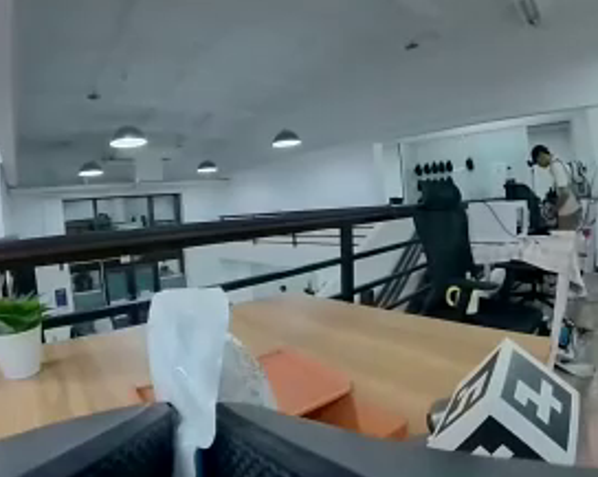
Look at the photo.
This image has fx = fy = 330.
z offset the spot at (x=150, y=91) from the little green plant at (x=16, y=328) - 14.3 feet
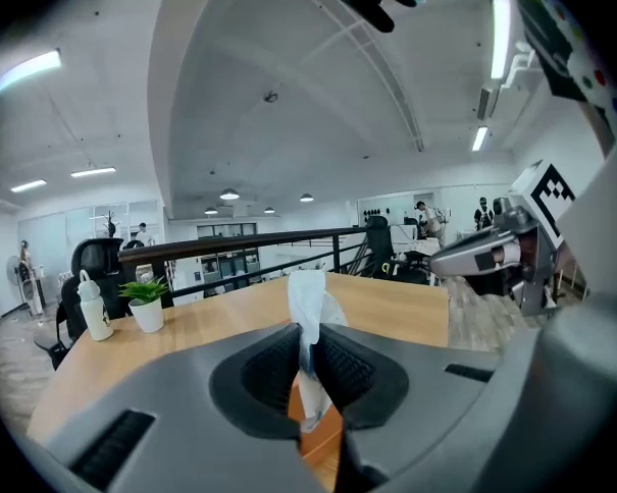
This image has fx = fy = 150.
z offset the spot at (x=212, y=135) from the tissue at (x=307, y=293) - 8.7 feet
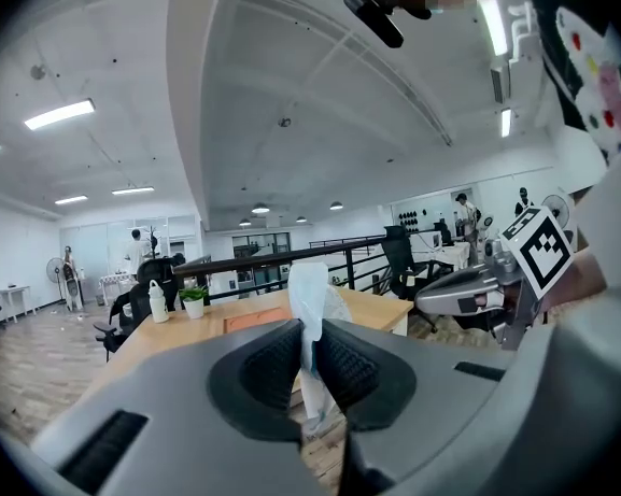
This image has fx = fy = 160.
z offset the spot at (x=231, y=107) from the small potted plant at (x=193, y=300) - 4.4 feet
